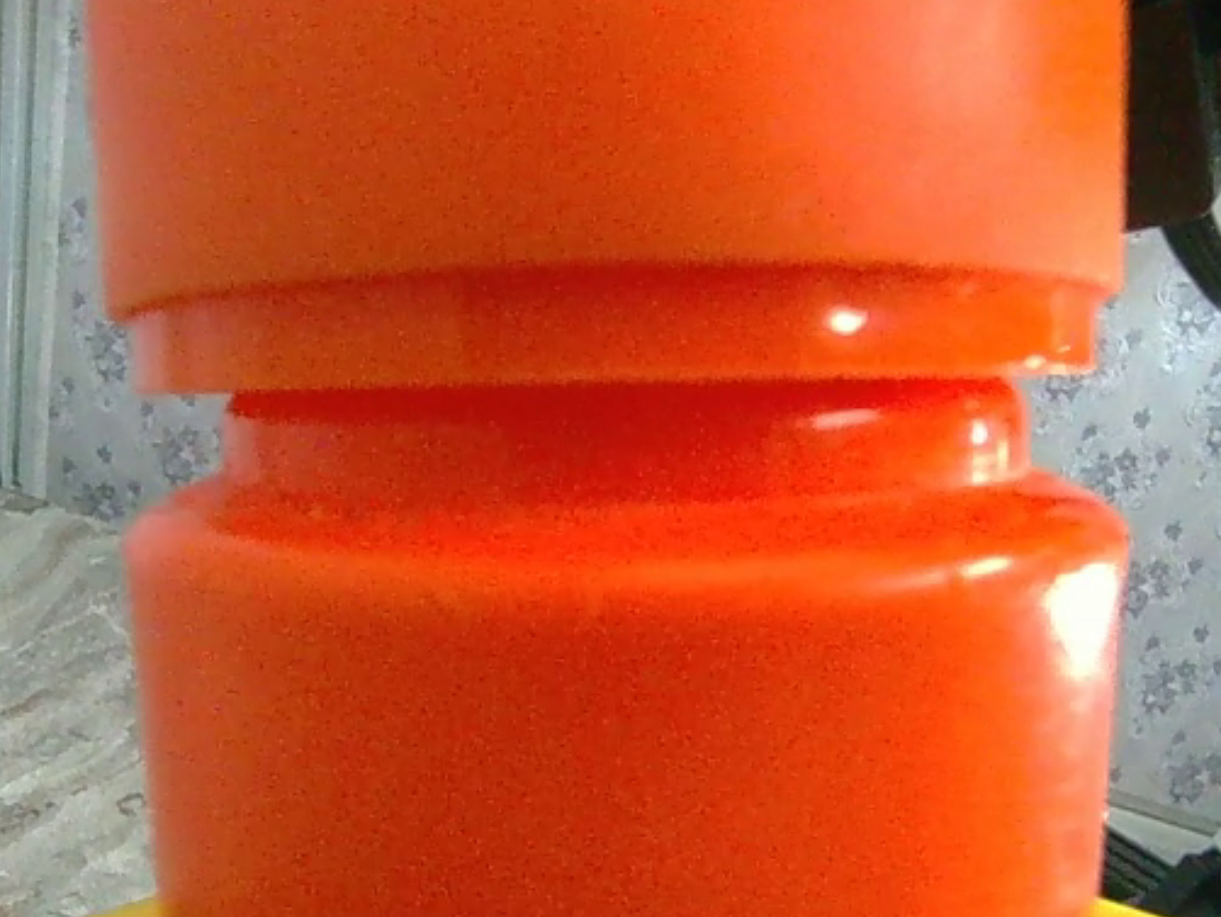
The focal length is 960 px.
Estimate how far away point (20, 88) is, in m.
0.60
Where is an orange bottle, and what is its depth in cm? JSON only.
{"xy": [628, 619], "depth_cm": 4.6}
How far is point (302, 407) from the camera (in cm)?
5.3
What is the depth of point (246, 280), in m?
0.05
